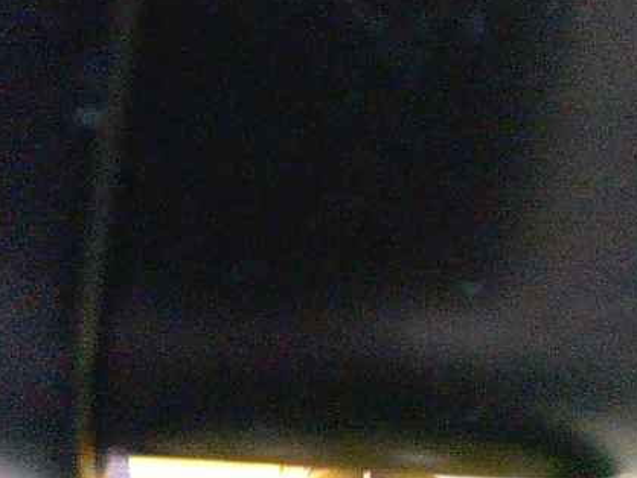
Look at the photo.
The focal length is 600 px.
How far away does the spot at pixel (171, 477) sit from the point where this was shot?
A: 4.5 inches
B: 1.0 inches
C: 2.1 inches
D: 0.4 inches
A
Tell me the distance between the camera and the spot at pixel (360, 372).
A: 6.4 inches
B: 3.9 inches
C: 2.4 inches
C
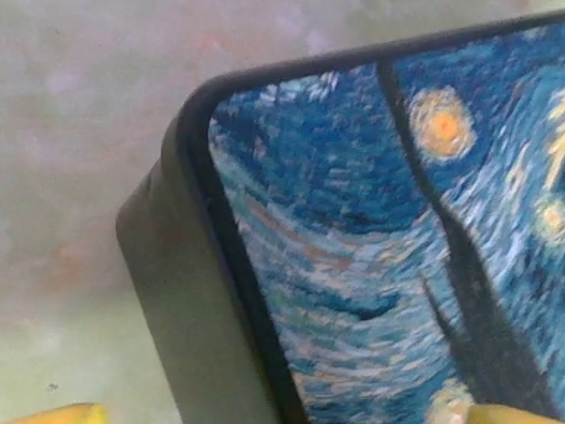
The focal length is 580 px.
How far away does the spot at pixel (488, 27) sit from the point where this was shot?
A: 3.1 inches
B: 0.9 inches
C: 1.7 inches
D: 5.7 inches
D
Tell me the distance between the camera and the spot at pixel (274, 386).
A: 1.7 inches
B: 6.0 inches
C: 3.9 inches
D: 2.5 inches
C
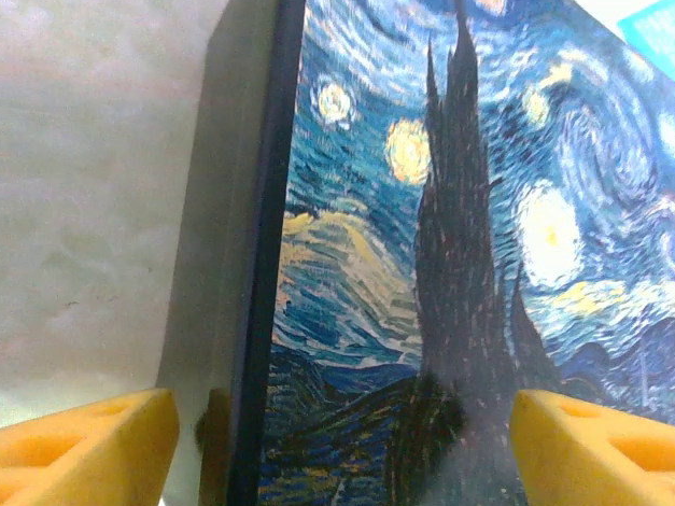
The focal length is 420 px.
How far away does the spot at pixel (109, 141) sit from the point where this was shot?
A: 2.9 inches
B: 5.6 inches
B
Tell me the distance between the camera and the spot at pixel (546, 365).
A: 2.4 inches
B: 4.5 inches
B
